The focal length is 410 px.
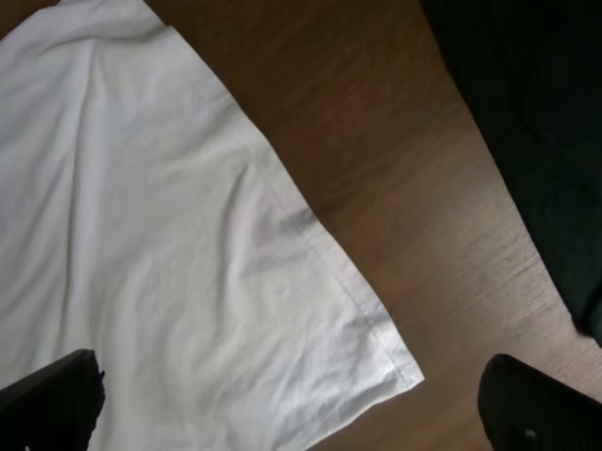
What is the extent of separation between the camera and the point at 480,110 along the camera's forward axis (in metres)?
0.337

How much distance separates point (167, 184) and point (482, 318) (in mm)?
308

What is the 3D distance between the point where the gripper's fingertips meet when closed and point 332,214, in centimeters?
26.6

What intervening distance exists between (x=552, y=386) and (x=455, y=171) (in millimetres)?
297

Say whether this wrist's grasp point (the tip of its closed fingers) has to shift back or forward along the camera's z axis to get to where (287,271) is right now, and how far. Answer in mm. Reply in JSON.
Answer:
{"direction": "forward", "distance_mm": 268}

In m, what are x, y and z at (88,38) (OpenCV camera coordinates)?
(-0.172, -0.152, 0.321)

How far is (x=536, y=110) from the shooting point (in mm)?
335

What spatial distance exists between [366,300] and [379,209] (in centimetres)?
8.3

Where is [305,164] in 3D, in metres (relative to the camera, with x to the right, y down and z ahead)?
(0.003, -0.052, 0.346)

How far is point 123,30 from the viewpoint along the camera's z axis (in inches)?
12.67

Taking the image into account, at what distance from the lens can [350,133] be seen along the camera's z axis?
342 mm

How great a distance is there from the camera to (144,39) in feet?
1.059

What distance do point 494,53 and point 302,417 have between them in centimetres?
36.4

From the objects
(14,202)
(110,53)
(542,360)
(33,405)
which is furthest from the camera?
(542,360)

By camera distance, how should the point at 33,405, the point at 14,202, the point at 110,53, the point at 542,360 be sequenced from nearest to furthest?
the point at 33,405 → the point at 110,53 → the point at 14,202 → the point at 542,360

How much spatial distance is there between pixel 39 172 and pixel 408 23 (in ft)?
1.092

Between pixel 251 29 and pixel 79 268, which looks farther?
pixel 79 268

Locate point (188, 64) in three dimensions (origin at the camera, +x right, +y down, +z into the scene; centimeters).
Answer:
(-9.1, -13.1, 32.7)

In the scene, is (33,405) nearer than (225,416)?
Yes

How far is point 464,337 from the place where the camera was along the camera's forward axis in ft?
1.252

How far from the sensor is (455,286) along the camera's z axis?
1.217 ft

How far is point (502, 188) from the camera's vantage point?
0.353 metres

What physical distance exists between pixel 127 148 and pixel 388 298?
264 millimetres

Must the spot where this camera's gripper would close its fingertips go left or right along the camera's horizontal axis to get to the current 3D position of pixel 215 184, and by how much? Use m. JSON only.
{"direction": "left", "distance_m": 0.071}

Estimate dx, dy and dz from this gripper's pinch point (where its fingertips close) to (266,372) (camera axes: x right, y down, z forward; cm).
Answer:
(-3.0, 10.4, 28.8)

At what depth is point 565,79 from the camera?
32.9 centimetres

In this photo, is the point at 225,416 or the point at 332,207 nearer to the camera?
the point at 332,207
